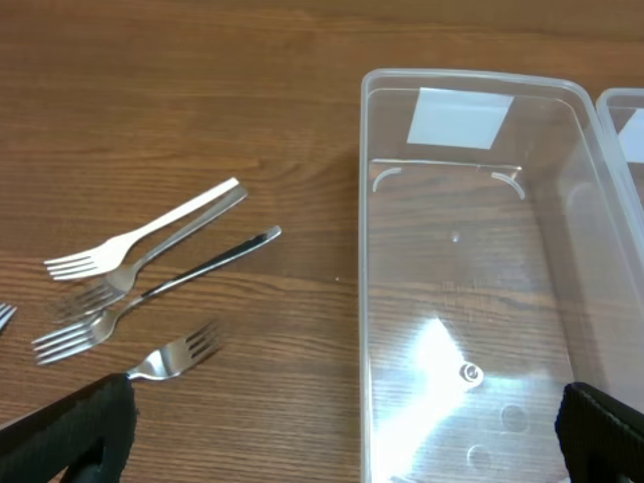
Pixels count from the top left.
<question>Should someone who says the white plastic fork at pixel (98, 260) appears right of the gripper in the wrist camera view be corrected? Answer in JSON.</question>
<answer>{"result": "yes"}</answer>
<question>Pick the item nearer the photo's right edge: the white plastic fork at pixel (98, 260) or the metal handle at pixel (235, 196)? Answer in JSON.</question>
<answer>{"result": "the metal handle"}</answer>
<question>If this photo were mirrored by mistake, on which side of the metal fork at pixel (83, 334) would the metal handle at pixel (235, 196) appear, left or right? Answer in JSON.</question>
<answer>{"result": "left"}</answer>
<question>When a scanner sweeps this picture from top to bottom, does it reach the white plastic fork at pixel (98, 260) earlier than the metal fork at pixel (83, 334)? Answer in JSON.</question>
<answer>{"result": "yes"}</answer>
